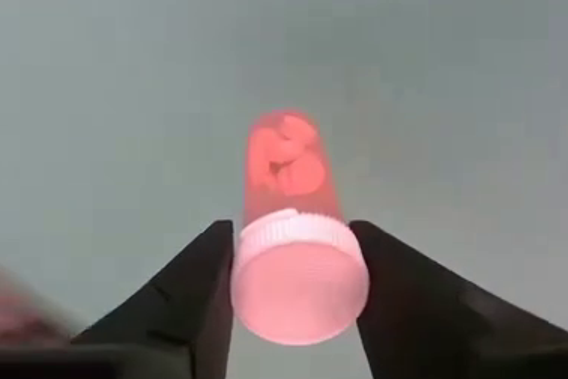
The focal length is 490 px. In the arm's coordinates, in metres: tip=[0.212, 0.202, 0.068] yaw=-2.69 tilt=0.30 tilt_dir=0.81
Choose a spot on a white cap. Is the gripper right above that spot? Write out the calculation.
White cap: at (295, 250)
Spot straight below the gripper: (304, 250)
Gap right in the picture ~ 0.002 m
Gap up in the picture ~ 0.016 m
Picture right, in the arm's axes = (cos(yaw), sin(yaw)) = (cos(-2.69), sin(-2.69)) = (-0.900, -0.436)
Picture up, in the arm's axes = (-sin(yaw), cos(yaw)) = (0.436, -0.900)
Move = gap right * picture right + gap up * picture up = 0.002 * (-0.900, -0.436) + 0.016 * (0.436, -0.900) = (0.005, -0.015) m
New position = tip + move = (0.212, 0.202) + (0.005, -0.015) = (0.217, 0.187) m
Length of the move = sqrt(0.005**2 + (-0.015)**2) = 0.016 m
Lined up (within 0.02 m)? 0.016 < 0.02, so yes
